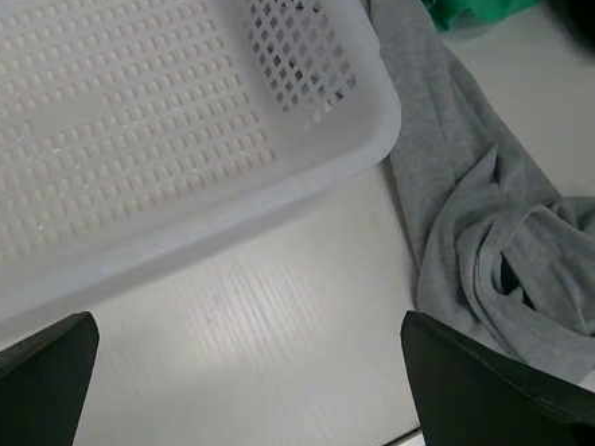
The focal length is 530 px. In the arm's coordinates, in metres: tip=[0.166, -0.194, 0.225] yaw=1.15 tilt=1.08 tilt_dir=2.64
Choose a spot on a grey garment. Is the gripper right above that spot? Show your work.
Grey garment: at (533, 271)
Going straight down, the gripper lands at: (203, 348)
Gap right in the image ~ 0.235 m
Gap up in the image ~ 0.055 m
Image right, in the arm's axes = (cos(yaw), sin(yaw)) = (cos(1.15), sin(1.15)) = (0.408, 0.913)
Image up, in the arm's axes = (-sin(yaw), cos(yaw)) = (-0.913, 0.408)
Move = gap right * image right + gap up * image up = 0.235 * (0.408, 0.913) + 0.055 * (-0.913, 0.408) = (0.046, 0.237) m
Goal = tip + move = (0.166, -0.194) + (0.046, 0.237) = (0.212, 0.043) m
Distance to move = sqrt(0.046**2 + 0.237**2) = 0.241 m
Lined up (within 0.02 m)? 0.241 >= 0.02, so no
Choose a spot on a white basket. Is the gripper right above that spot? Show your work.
White basket: at (57, 107)
Going straight down, the gripper lands at: (203, 348)
Gap right in the image ~ -0.107 m
Gap up in the image ~ 0.165 m
Image right, in the arm's axes = (cos(yaw), sin(yaw)) = (cos(1.15), sin(1.15)) = (0.408, 0.913)
Image up, in the arm's axes = (-sin(yaw), cos(yaw)) = (-0.913, 0.408)
Move = gap right * image right + gap up * image up = -0.107 * (0.408, 0.913) + 0.165 * (-0.913, 0.408) = (-0.194, -0.030) m
Goal = tip + move = (0.166, -0.194) + (-0.194, -0.030) = (-0.028, -0.224) m
Distance to move = sqrt((-0.194)**2 + (-0.030)**2) = 0.196 m
Lined up (within 0.02 m)? 0.196 >= 0.02, so no
